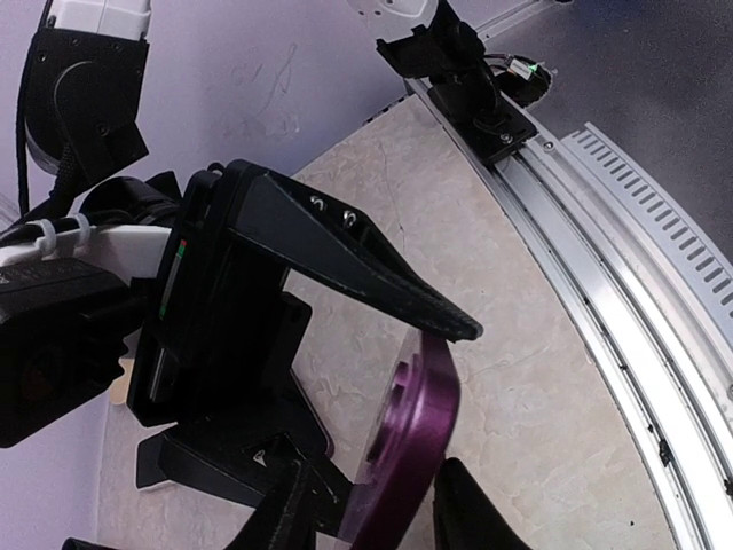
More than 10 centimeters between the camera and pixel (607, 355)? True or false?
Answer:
True
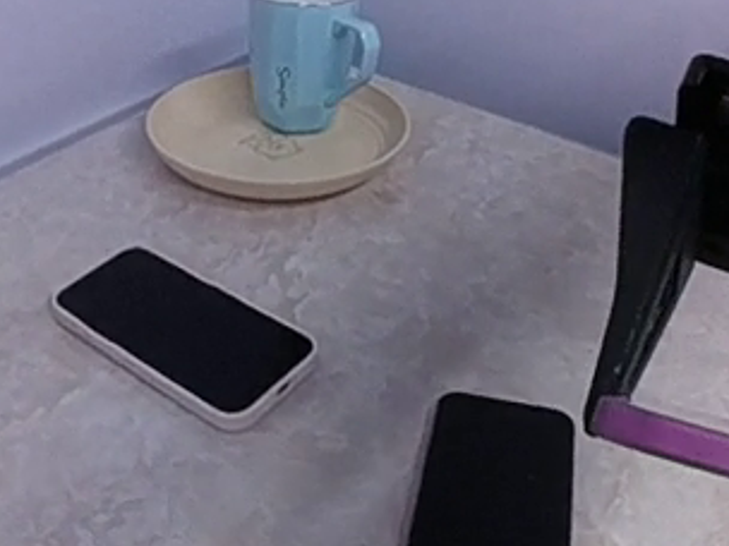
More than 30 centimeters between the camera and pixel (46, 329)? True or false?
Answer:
True
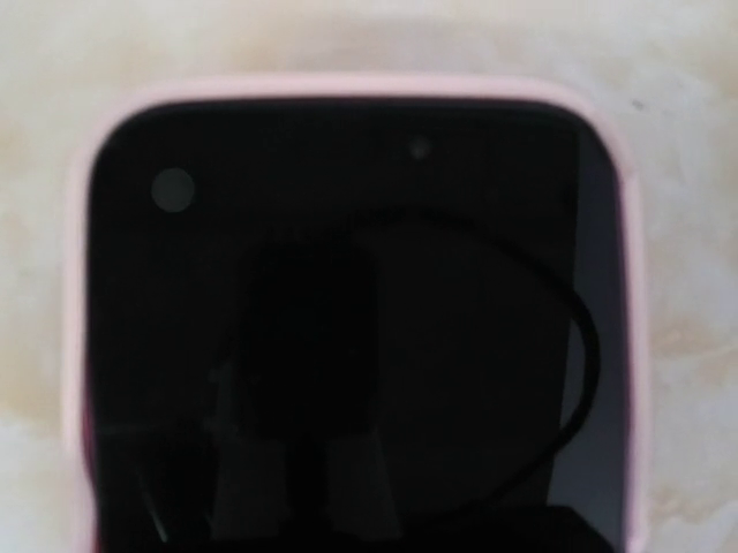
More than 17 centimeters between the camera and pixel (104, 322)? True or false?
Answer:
False
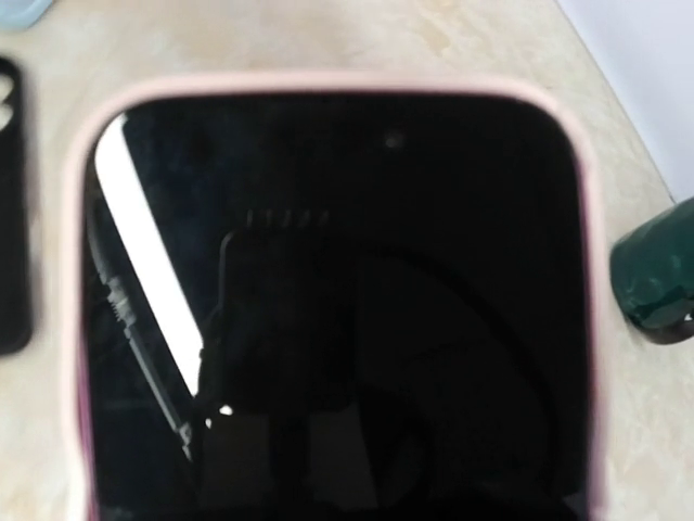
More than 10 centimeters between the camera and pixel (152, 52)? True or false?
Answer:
True
